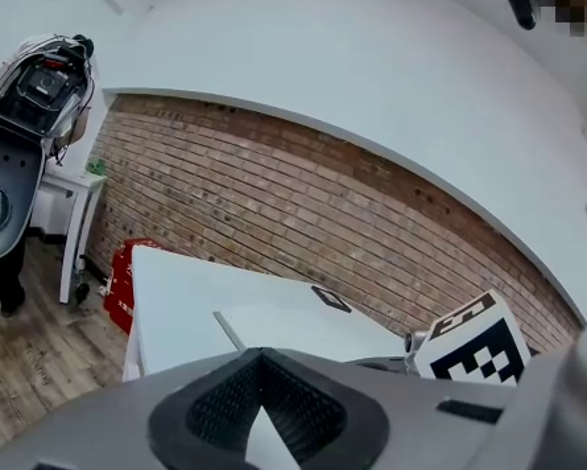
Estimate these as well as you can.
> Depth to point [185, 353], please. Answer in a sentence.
The camera sees point [185, 353] at a depth of 183 millimeters.
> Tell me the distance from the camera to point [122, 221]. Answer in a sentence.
The distance between the lens and point [122, 221] is 1037 millimeters.
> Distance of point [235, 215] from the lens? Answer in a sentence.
From the lens, point [235, 215] is about 987 millimeters away.
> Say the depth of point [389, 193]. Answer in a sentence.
The z-distance from the camera to point [389, 193] is 947 millimeters.
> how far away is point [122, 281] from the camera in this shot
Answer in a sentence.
The estimated depth of point [122, 281] from the camera is 831 millimeters.
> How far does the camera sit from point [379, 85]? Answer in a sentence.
The depth at point [379, 85] is 822 millimeters.
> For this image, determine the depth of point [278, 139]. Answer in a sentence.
The picture puts point [278, 139] at a depth of 989 millimeters.
